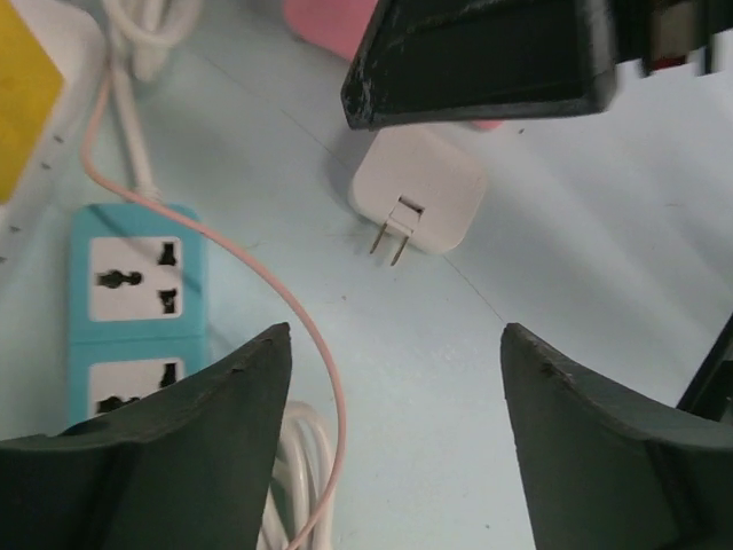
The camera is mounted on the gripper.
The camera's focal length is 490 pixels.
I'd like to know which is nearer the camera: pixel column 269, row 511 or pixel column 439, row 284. Pixel column 269, row 511.
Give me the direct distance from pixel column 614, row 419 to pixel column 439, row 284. 19 cm.
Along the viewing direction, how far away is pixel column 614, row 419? 7 cm.
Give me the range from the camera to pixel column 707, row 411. 29 cm.
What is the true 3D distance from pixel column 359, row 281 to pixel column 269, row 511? 11 cm.
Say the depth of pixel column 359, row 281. 25 cm.
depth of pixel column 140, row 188 23 cm.
